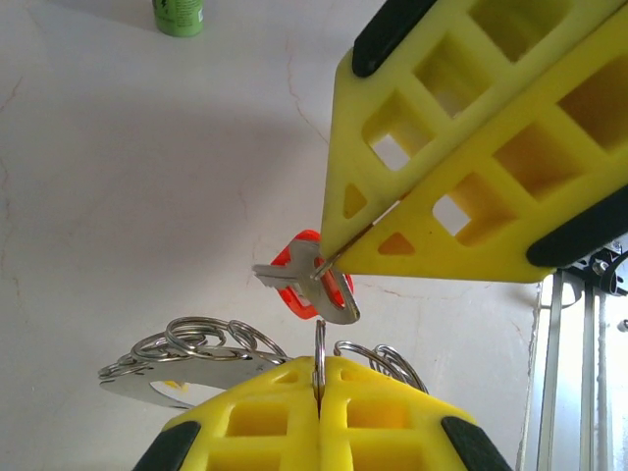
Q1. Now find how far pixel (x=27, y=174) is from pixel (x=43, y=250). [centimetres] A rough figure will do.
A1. 7

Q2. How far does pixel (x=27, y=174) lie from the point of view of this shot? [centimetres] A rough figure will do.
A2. 29

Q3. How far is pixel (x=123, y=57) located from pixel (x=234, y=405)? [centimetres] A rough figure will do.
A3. 41

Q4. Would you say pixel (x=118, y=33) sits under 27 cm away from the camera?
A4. No

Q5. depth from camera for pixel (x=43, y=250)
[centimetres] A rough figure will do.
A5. 26

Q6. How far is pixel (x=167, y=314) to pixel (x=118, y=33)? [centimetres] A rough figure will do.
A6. 31

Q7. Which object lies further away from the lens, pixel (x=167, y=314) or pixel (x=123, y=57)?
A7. pixel (x=123, y=57)

